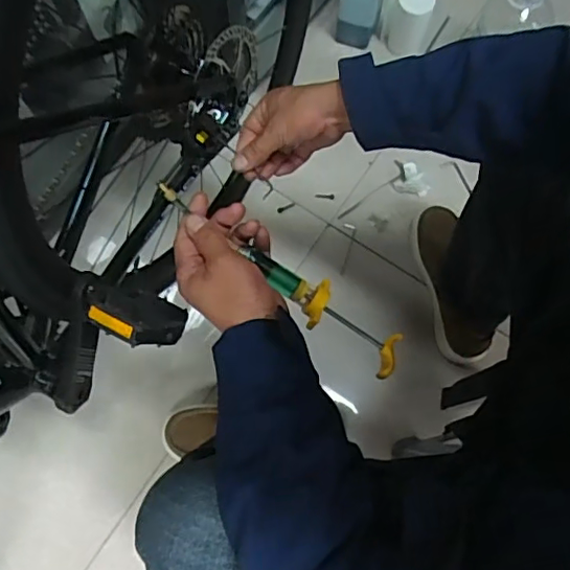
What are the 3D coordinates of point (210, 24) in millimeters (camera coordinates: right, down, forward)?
(-133, -469, 1073)

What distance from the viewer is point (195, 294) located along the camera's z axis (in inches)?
20.26

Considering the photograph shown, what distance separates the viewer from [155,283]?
2.953ft

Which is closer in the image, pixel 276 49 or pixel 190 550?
pixel 190 550

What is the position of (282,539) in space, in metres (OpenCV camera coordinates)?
(-0.001, 0.174, 0.400)

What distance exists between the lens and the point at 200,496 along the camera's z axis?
45.7cm

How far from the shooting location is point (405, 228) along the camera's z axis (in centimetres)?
104.1

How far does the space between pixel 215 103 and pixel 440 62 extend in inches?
11.49

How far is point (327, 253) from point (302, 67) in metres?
0.378

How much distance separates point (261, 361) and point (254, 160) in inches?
10.49

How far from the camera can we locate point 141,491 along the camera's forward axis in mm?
953

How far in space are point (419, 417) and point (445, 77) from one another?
581mm

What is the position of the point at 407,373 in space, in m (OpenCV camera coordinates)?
(0.200, 0.145, 0.954)

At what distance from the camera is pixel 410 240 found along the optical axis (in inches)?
40.64

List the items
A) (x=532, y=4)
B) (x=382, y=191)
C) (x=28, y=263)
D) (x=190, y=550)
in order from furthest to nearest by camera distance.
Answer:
(x=382, y=191)
(x=532, y=4)
(x=28, y=263)
(x=190, y=550)

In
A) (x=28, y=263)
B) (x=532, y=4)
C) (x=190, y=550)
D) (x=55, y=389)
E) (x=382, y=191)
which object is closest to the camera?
(x=190, y=550)

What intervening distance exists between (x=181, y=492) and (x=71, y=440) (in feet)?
1.831

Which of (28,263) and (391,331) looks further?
(391,331)

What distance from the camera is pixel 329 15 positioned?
3.569ft

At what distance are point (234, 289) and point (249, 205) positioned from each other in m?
0.564

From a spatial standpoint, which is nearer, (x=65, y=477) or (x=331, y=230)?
(x=65, y=477)

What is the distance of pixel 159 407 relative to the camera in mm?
982

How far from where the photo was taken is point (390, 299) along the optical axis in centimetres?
100.1
